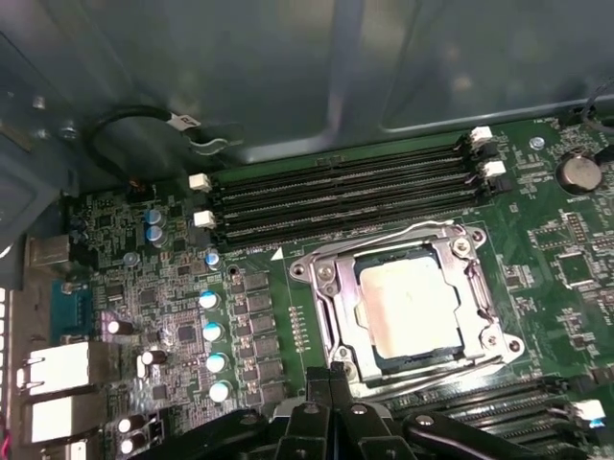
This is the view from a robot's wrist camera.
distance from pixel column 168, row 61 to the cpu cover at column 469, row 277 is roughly 161 mm
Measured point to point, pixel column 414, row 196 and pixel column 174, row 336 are 140 mm apart.
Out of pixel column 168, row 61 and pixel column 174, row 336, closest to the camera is pixel column 168, row 61.
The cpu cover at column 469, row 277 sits 185 mm from the camera.
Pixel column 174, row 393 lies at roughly 173 mm from the camera.
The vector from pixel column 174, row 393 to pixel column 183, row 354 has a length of 18 mm.
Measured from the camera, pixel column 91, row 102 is 144 mm away.
